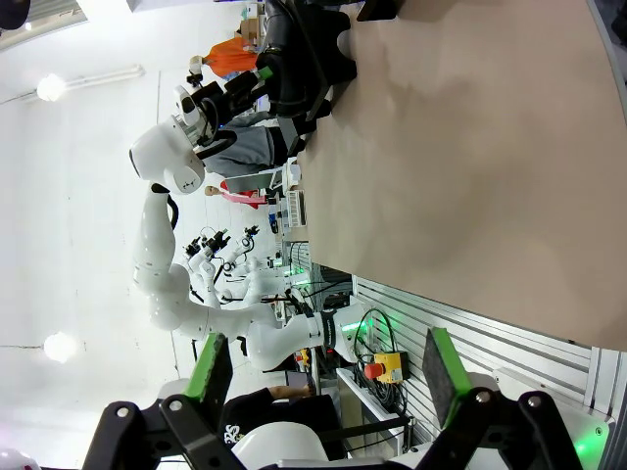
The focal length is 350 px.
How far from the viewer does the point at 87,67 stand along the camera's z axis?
3915mm

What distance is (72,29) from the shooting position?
10.318ft

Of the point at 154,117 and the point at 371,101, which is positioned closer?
the point at 371,101

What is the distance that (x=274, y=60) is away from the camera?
0.647 m

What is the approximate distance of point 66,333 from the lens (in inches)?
161.43

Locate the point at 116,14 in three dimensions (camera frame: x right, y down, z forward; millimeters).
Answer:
(-2435, -2803, 3229)

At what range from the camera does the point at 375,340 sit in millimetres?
1044

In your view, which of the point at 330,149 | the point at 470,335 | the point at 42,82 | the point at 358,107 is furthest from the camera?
the point at 42,82

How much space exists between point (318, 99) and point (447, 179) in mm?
405

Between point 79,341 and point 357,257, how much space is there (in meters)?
5.050

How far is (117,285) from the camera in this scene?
4.338m

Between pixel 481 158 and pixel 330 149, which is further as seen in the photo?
pixel 330 149

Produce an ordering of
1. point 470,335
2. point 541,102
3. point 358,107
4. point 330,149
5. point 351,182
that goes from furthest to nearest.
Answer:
point 330,149, point 351,182, point 358,107, point 470,335, point 541,102

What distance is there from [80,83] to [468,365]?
5689 mm

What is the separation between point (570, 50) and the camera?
17.3cm

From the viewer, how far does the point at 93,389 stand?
4.216m

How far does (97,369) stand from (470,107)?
5.503m

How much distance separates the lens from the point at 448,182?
0.375m

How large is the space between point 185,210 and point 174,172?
4.353 m

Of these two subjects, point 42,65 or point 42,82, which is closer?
point 42,82

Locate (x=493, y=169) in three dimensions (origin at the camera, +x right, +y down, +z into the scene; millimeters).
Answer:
(164, -66, 292)

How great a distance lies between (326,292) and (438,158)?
1796 mm

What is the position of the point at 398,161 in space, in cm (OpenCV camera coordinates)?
(12.3, -11.8, 50.0)
